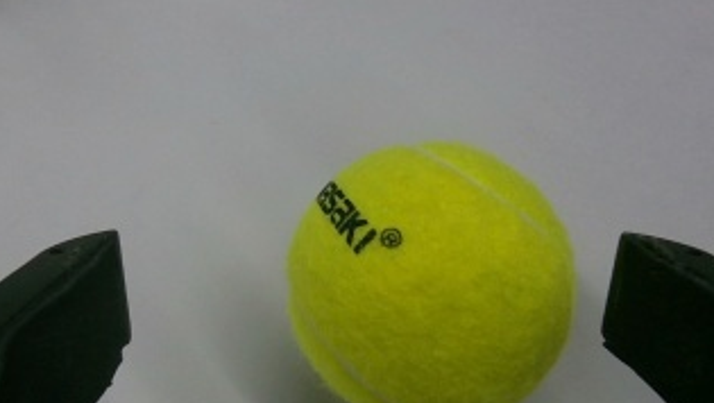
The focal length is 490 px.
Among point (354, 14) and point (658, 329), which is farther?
point (354, 14)

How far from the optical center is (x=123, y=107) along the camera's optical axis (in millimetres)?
189

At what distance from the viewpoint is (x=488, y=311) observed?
0.09 m

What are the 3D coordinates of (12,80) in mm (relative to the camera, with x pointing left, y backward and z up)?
(143, -195, 51)

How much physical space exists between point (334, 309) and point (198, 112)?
12.3 cm

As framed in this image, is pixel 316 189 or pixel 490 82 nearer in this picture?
pixel 316 189

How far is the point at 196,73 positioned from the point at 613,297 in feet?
0.56

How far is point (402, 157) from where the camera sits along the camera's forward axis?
10.5cm

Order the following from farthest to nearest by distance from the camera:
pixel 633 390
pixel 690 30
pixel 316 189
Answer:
pixel 690 30
pixel 316 189
pixel 633 390

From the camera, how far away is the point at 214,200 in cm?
16.8

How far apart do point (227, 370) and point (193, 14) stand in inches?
6.25

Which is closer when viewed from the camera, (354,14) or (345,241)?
(345,241)

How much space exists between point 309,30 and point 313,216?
131 millimetres

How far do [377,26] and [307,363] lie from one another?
14.5 centimetres

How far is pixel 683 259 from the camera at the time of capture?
0.08 metres

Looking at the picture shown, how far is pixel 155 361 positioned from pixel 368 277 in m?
0.08

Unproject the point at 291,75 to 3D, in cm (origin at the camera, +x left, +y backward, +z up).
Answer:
(2.7, -19.9, 5.1)

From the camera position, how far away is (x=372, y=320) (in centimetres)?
9.1

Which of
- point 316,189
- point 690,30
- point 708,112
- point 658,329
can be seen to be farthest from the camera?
point 690,30

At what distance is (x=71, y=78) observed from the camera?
19.7 cm

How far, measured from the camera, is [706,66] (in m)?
0.21

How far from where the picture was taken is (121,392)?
0.438 feet

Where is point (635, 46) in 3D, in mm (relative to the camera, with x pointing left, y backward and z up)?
(-114, -211, 64)
